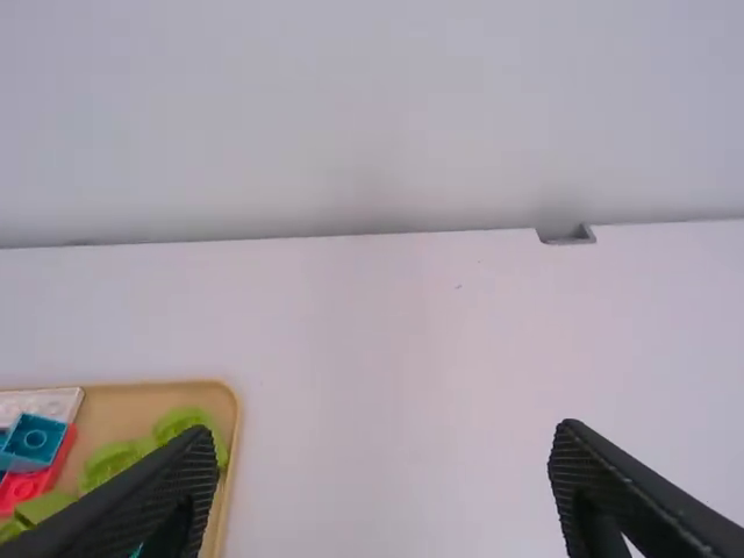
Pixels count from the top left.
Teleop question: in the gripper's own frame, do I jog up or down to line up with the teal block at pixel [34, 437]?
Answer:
The gripper should go down.
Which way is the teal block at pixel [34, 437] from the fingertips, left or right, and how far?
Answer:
That's 25.6 cm left.
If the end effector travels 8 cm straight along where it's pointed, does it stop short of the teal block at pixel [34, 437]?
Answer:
yes
